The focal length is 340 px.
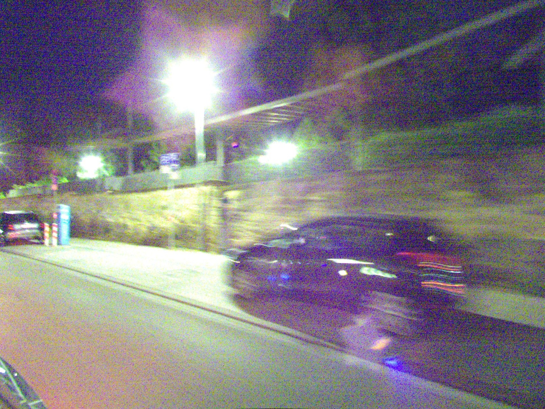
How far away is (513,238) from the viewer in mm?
6450

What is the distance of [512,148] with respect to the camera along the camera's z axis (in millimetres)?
7813

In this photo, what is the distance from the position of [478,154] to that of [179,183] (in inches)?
474

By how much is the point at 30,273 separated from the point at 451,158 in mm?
10643

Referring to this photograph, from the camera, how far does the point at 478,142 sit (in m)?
8.18

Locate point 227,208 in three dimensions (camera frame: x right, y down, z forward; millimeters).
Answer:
(-1475, 126, 11140)

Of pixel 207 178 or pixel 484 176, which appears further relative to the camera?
pixel 207 178

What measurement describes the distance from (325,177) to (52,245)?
1334cm

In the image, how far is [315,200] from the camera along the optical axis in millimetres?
9612

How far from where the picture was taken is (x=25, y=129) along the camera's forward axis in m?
42.3

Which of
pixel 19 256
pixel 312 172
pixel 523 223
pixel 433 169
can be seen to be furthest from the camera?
pixel 19 256

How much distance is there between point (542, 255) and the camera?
19.2 ft

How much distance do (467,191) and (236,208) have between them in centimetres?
704

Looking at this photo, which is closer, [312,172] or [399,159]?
[399,159]

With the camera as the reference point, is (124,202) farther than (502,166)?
Yes

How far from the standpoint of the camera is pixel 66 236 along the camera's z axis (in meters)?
15.3

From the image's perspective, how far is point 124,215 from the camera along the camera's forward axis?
53.2 ft

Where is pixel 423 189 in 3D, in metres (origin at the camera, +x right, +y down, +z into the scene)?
(3.44, -0.33, 7.71)

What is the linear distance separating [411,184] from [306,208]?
3040mm

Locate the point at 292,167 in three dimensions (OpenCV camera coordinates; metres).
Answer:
(0.69, -1.19, 11.33)

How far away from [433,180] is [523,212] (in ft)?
5.90

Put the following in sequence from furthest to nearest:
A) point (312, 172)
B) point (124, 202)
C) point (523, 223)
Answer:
point (124, 202), point (312, 172), point (523, 223)

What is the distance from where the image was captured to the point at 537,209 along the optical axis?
6.31 m
